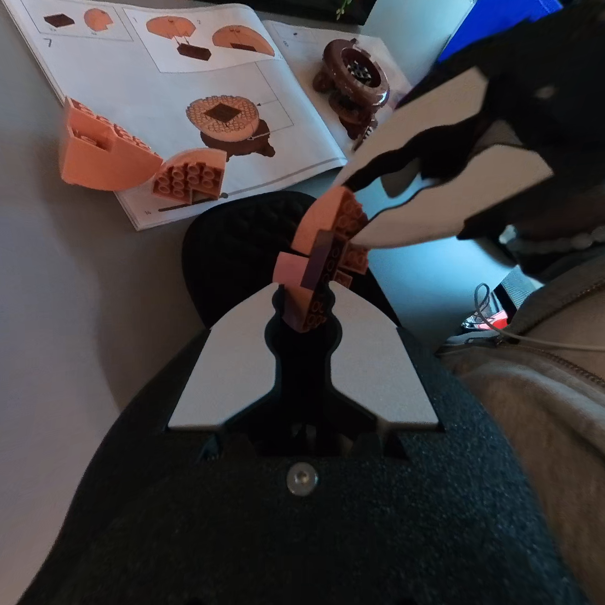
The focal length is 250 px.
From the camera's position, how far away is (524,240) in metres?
0.196

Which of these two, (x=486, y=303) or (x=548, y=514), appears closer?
(x=548, y=514)

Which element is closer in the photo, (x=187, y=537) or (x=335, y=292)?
(x=187, y=537)

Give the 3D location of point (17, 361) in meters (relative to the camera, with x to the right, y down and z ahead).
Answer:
(-0.131, 0.027, 0.117)

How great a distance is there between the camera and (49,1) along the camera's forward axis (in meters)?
0.170

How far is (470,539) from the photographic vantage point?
0.042m

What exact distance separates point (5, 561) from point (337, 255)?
0.193 m

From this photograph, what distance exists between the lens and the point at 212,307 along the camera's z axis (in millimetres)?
149

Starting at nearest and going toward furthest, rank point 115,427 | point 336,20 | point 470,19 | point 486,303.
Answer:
1. point 115,427
2. point 486,303
3. point 336,20
4. point 470,19

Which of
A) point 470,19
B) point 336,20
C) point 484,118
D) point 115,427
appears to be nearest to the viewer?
point 115,427

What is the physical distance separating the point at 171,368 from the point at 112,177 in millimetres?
130

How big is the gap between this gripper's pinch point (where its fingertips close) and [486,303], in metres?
0.243

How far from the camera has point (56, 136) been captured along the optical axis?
149 mm

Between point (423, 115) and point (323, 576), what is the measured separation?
17.7cm

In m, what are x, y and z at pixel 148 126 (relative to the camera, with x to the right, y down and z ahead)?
(-0.106, -0.121, 0.174)

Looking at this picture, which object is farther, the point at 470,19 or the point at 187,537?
the point at 470,19

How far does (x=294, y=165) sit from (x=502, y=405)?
0.732 ft

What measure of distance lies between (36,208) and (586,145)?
0.875 ft

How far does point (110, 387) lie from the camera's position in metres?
0.128

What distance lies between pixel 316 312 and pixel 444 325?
159 millimetres

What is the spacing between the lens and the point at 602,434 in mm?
109

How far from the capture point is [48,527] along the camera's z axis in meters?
0.107

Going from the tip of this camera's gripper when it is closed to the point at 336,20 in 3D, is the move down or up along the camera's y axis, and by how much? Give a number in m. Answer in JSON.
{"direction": "up", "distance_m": 0.335}

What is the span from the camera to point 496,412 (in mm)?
146

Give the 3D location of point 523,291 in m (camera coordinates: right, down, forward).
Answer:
(0.376, -0.018, 0.433)

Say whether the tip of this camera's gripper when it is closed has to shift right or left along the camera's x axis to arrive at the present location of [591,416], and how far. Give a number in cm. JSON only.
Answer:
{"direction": "right", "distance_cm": 13.2}

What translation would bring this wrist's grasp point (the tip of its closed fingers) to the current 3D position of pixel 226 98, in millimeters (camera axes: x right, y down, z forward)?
(-62, -158, 63)
